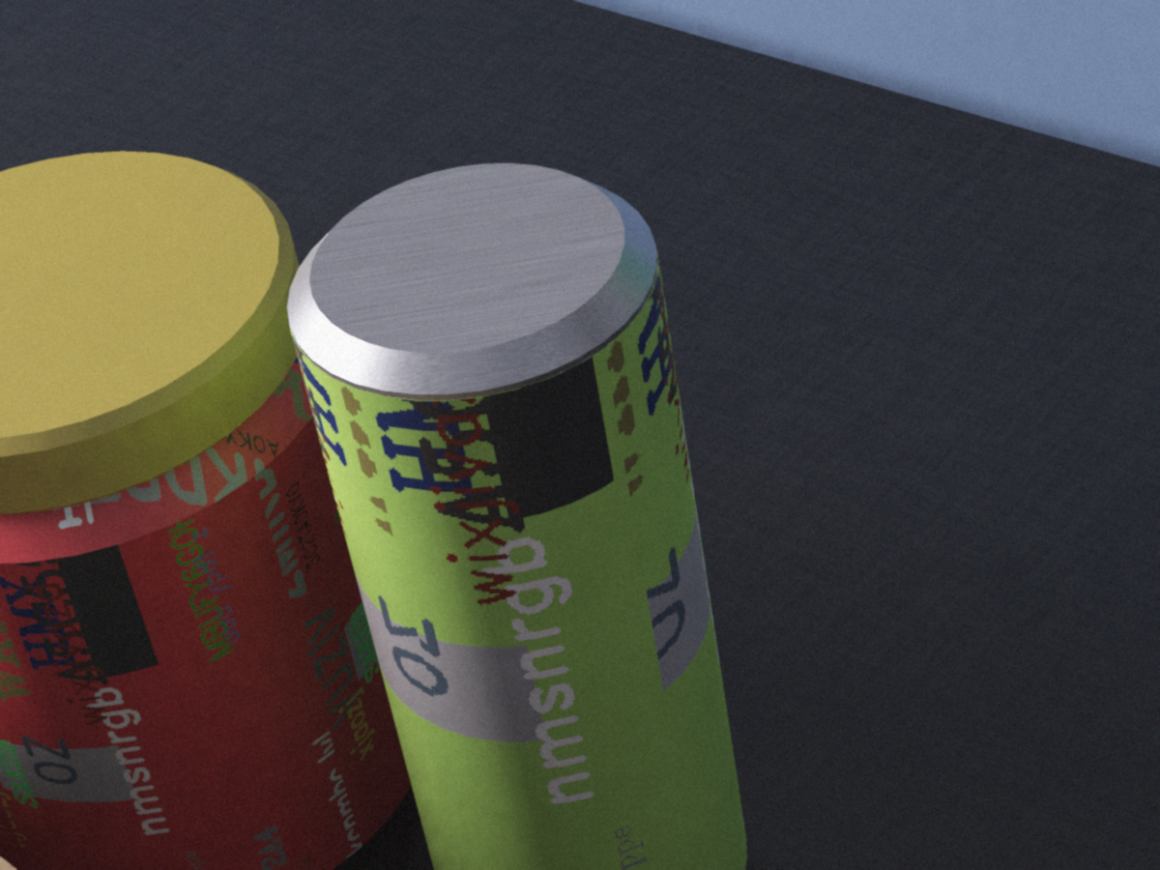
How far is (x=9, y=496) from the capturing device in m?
0.390

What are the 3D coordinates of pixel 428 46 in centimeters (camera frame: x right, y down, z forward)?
(-3.9, -10.1, 67.7)

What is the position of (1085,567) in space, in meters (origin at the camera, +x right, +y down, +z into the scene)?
(0.096, 0.025, 0.493)

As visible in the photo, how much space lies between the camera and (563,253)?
0.363m

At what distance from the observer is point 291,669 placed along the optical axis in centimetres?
42.6

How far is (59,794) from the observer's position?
1.406 ft

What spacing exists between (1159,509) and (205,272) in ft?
0.649

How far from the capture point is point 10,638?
40.5 cm

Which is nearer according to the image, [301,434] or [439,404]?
[439,404]

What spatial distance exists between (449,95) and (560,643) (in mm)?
303

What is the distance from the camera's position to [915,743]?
0.465 metres

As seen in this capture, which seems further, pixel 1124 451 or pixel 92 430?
pixel 1124 451

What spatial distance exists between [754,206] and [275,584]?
0.219m

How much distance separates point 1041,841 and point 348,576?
0.126 metres

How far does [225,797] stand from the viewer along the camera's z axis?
432 millimetres

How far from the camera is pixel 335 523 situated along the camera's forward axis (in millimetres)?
425

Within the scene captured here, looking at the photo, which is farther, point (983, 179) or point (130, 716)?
point (983, 179)

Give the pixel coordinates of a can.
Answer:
(523, 520)
